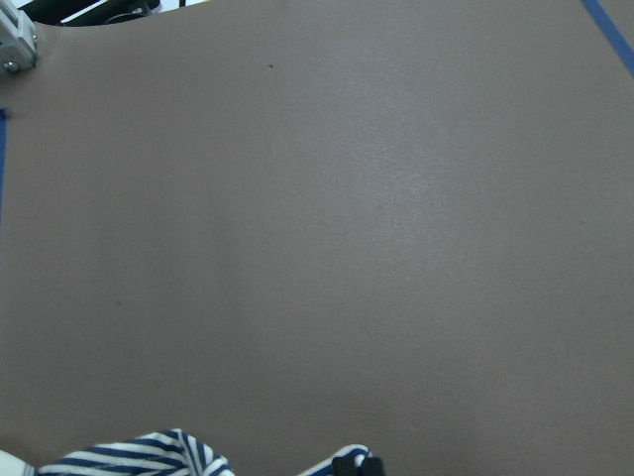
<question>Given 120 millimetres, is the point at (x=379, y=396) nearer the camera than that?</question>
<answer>No</answer>
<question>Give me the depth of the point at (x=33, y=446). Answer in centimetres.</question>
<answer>22.2 centimetres</answer>
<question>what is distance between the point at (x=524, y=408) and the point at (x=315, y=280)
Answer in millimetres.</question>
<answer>116 millimetres</answer>
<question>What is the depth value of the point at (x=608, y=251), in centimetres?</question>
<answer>23.5 centimetres</answer>
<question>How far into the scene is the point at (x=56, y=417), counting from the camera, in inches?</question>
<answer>8.9 inches</answer>
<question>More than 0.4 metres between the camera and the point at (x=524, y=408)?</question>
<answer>No</answer>
